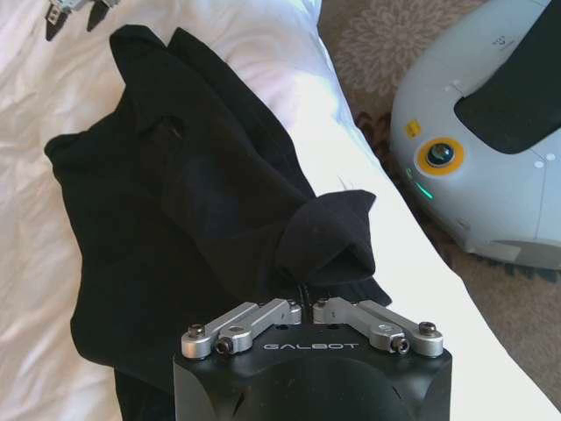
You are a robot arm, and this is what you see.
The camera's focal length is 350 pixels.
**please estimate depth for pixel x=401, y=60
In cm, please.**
105 cm

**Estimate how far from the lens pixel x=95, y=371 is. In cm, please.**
35 cm

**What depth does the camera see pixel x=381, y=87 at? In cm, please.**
104 cm

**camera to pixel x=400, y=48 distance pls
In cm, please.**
106 cm

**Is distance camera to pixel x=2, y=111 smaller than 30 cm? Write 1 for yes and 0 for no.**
0

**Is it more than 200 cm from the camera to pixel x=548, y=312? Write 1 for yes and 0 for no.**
0

